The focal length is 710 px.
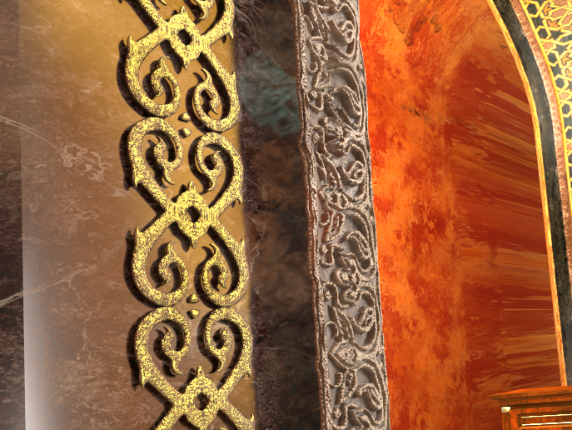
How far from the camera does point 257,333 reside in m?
1.46

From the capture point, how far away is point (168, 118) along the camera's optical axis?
142cm

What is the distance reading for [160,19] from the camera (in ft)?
4.73

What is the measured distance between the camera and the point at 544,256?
9551mm

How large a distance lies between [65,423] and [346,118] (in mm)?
839

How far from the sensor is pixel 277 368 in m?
1.47

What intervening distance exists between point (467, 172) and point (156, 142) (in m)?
7.44

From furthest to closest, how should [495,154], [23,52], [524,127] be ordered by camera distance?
[524,127], [495,154], [23,52]

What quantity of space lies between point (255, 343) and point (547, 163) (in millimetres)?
4237

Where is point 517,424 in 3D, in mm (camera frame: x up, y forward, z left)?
(-1432, 4568, -1573)

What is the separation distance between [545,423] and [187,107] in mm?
3873

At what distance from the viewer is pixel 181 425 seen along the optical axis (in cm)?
130

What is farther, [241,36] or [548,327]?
[548,327]

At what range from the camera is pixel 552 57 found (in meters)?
5.03

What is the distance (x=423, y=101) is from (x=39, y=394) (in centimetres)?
727

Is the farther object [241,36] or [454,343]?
[454,343]

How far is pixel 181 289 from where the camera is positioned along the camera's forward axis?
134 centimetres

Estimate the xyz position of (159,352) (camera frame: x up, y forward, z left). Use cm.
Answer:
(-24, 130, 21)

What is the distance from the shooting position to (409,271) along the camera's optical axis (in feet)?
23.7

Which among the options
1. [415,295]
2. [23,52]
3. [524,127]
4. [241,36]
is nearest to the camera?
[23,52]

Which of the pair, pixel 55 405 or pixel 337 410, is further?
pixel 337 410

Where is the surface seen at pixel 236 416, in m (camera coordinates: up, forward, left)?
(-0.38, 1.36, 0.09)

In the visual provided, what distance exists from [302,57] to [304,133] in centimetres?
16
